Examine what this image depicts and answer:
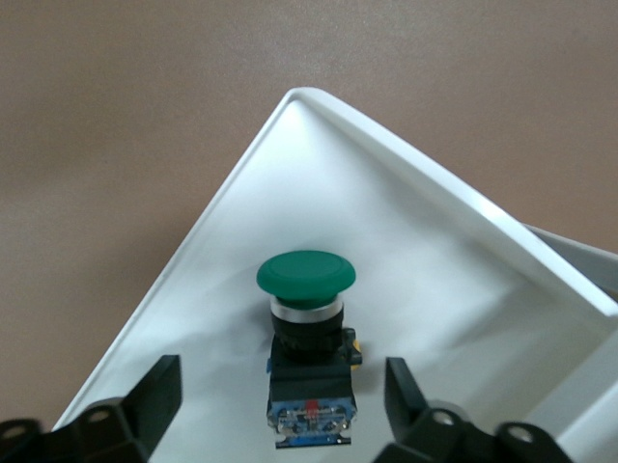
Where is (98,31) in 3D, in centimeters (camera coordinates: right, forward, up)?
(-12.3, 21.3, 11.6)

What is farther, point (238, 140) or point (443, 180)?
point (238, 140)

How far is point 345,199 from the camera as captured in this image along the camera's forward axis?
16.7 cm

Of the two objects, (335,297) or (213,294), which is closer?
(335,297)

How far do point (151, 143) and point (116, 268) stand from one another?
0.09 meters

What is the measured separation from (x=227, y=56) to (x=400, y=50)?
0.337ft

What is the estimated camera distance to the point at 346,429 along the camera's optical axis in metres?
0.16

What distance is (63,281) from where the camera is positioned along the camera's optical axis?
0.25 m

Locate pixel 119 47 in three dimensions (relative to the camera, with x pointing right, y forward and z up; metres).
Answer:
(-0.112, 0.215, 0.108)

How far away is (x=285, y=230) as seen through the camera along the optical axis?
0.556ft

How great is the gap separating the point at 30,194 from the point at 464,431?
26.8cm

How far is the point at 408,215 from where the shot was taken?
6.65 inches

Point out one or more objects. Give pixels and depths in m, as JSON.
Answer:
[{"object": "open drawer", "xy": [435, 251], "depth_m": 0.174}, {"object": "button", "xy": [306, 338], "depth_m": 0.153}]

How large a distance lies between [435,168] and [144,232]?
0.617 ft

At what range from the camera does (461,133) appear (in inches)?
9.25

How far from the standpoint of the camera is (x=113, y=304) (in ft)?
0.83

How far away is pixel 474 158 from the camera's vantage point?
0.24 m
